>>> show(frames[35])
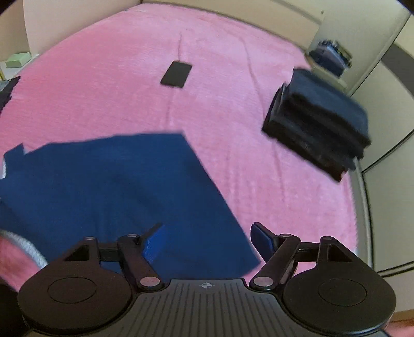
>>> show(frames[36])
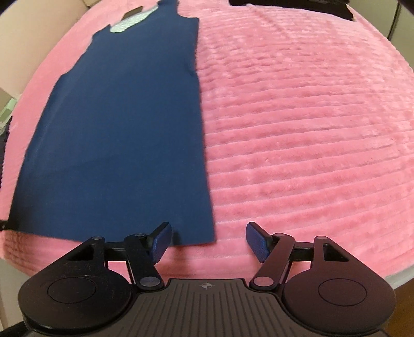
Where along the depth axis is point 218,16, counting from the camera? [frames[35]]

116.9 cm

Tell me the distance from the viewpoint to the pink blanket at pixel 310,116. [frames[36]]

18.6 cm

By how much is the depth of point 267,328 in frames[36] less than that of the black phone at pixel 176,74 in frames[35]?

59.5 cm

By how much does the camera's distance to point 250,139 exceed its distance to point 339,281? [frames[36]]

14.4 cm

